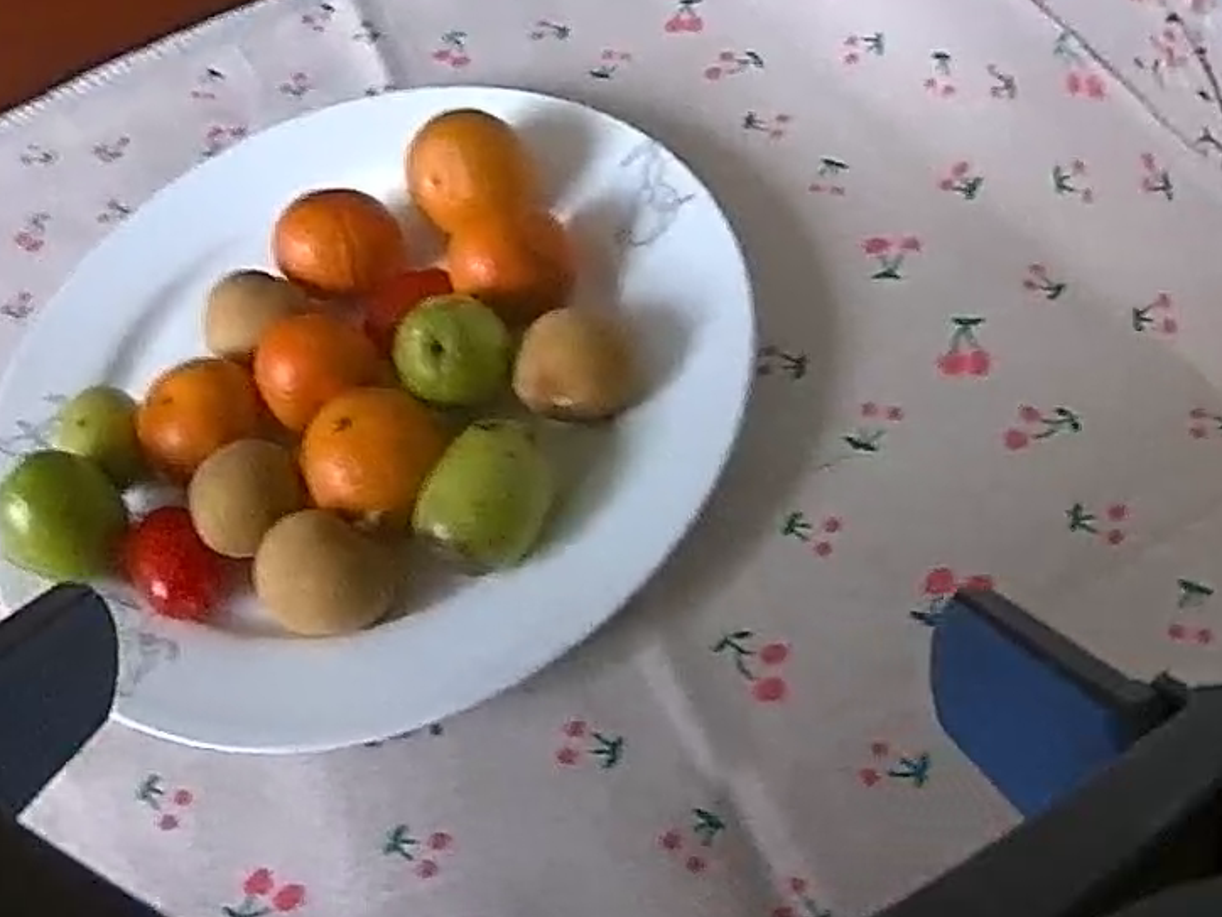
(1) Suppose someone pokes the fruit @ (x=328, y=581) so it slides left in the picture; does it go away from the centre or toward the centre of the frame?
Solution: Away from the centre
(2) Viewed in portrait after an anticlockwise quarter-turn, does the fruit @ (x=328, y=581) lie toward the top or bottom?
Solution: Bottom
